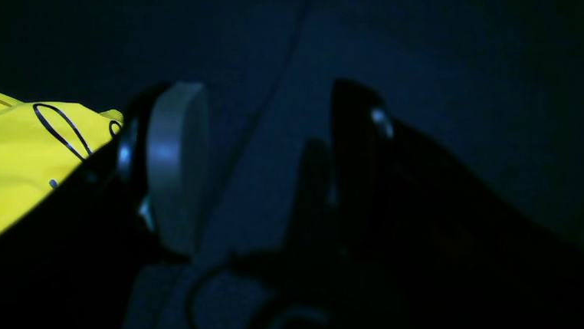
(1) What depth does the camera see point (x=212, y=110) at (millimetres)?
Solution: 312 mm
(2) How far back from the lens is point (x=395, y=67) (millimetres)?
Solution: 320 mm
(3) Distance of point (x=45, y=110) from the lens (millimetres)?
Solution: 299 mm
(4) the depth at point (x=401, y=113) (millimetres)?
Solution: 312 mm
(5) Tell me the distance from the viewpoint to point (x=528, y=162). In millimetres, please.
Solution: 304 mm
(6) Depth of point (x=582, y=21) from the viewer (millimetres)?
Solution: 330 mm
